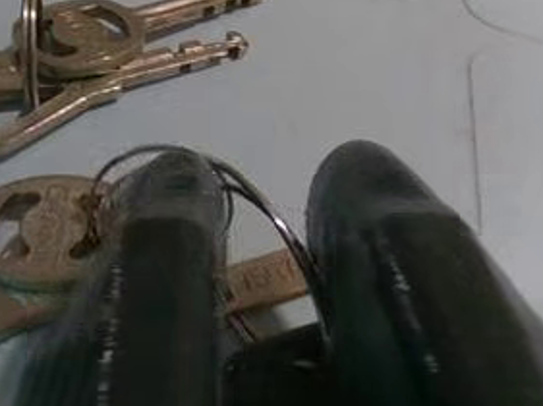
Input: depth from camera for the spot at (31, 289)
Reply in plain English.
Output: It's roughly 0.110 m from the lens.
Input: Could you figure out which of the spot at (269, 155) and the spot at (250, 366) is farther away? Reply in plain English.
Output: the spot at (269, 155)
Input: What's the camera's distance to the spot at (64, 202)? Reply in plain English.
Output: Roughly 0.117 m from the viewpoint.
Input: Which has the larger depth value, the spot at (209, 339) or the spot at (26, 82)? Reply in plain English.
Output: The spot at (26, 82) is further away.
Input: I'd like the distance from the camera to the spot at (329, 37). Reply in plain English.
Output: About 0.153 m from the camera.
